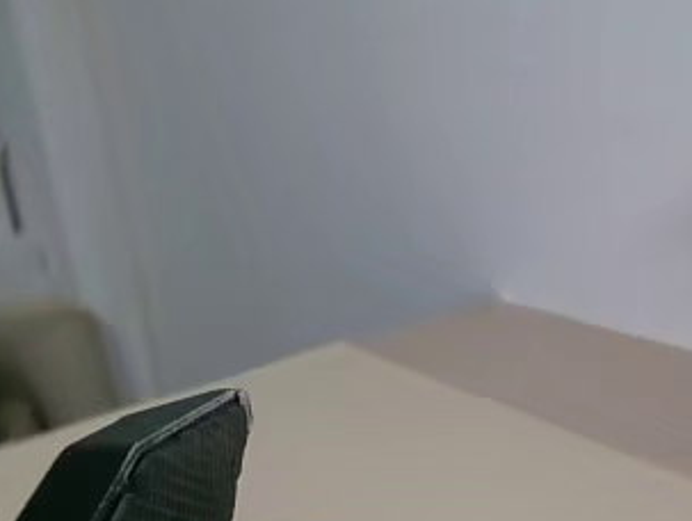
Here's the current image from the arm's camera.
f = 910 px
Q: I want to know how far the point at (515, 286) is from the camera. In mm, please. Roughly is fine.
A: 935
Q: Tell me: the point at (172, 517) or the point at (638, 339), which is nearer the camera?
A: point at (172, 517)
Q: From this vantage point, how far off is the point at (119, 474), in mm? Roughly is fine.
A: 74
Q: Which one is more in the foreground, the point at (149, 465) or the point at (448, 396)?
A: point at (149, 465)
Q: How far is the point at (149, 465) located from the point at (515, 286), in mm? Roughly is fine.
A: 881
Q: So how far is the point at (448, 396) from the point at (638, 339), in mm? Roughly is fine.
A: 200
